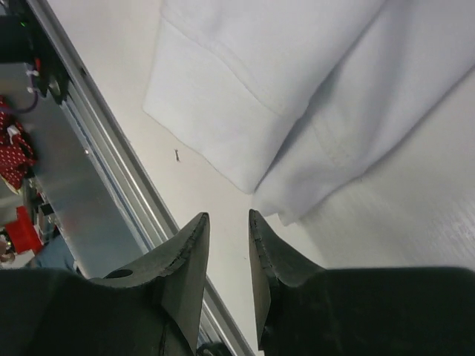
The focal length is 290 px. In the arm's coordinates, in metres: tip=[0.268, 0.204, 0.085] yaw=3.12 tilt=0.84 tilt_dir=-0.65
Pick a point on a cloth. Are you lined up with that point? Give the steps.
Cloth: pixel (335, 90)
Going straight down, the gripper lands at: (295, 179)
Gap right in the image ≈ 0.022 m
Gap up in the image ≈ 0.058 m
Image right, in the arm's axes = (cos(yaw), sin(yaw)) = (cos(3.12), sin(3.12)) = (-1.000, 0.022)
Image up, in the arm's axes = (-sin(yaw), cos(yaw)) = (-0.022, -1.000)
Move = gap right · image right + gap up · image up = 0.022 · (-1.000, 0.022) + 0.058 · (-0.022, -1.000) = (-0.023, -0.058) m
Goal = tip + move = (0.268, 0.204) + (-0.023, -0.058) = (0.245, 0.146) m
Distance to move = √((-0.023)² + (-0.058)²) = 0.062 m
Lined up (within 0.02 m)? 0.062 ≥ 0.02, so no
